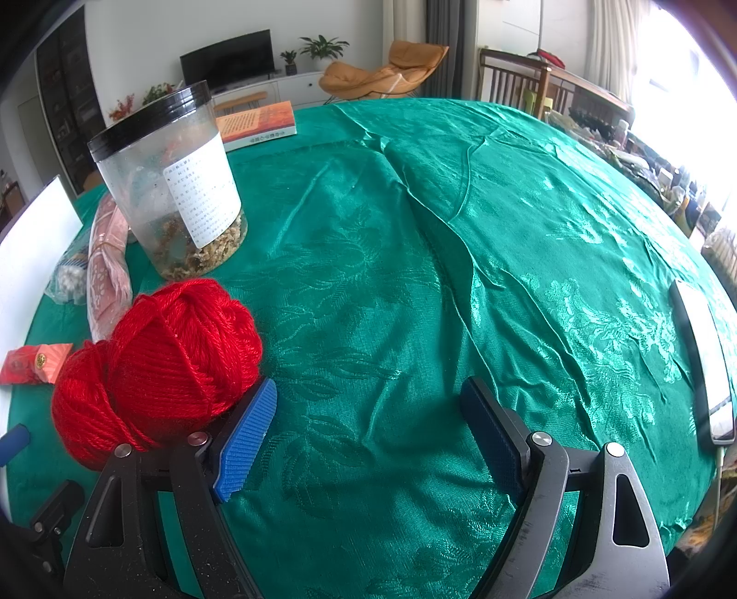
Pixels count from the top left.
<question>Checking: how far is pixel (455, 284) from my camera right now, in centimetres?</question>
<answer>That's 15.1 centimetres.</answer>
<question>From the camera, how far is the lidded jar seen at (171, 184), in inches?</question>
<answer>4.6 inches or so.</answer>
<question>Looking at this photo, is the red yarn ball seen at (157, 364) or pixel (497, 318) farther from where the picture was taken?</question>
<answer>I think pixel (497, 318).</answer>
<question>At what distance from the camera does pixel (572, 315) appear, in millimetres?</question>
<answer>Looks like 136 millimetres.</answer>
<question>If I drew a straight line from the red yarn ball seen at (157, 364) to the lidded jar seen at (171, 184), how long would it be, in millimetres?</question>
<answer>The distance is about 98 millimetres.</answer>
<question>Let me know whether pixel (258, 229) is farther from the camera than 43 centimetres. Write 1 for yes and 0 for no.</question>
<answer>0</answer>
